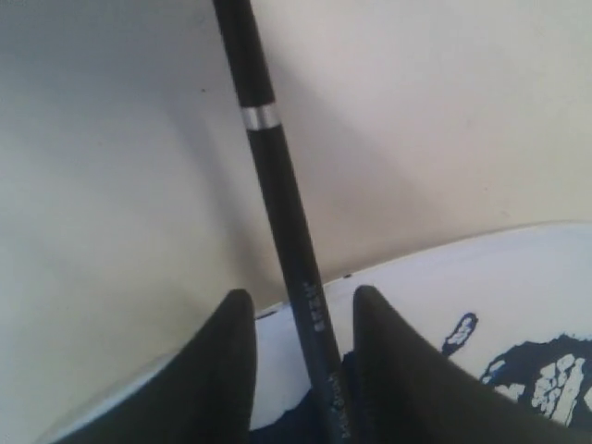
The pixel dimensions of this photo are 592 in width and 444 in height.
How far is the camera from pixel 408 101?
0.16 metres

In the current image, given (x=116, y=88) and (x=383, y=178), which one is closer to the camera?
(x=116, y=88)

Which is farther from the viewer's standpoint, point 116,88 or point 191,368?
point 116,88

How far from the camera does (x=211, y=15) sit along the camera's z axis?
0.448 feet

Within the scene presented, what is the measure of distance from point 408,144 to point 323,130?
0.03 metres

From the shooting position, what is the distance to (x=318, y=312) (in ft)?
0.44

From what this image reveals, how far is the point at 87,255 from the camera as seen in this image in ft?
0.44

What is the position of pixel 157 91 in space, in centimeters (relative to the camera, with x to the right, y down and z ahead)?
(-4.0, -3.3, 13.5)

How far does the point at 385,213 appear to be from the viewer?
165 millimetres

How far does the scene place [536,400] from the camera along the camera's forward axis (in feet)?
0.65

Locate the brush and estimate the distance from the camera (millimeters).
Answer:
(277, 176), 123 millimeters

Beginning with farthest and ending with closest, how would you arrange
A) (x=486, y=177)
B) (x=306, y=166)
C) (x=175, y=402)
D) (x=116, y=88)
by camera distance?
1. (x=486, y=177)
2. (x=306, y=166)
3. (x=116, y=88)
4. (x=175, y=402)

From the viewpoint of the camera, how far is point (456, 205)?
6.84 inches

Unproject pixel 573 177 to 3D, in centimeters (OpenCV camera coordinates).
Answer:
(11.6, -1.0, 19.2)

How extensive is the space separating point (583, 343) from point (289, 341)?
133 millimetres

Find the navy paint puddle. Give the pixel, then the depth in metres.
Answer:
[546,370], 0.196 metres

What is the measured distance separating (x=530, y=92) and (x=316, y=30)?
0.300ft

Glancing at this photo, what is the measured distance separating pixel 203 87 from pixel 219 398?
0.09 metres

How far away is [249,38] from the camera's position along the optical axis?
11.9cm
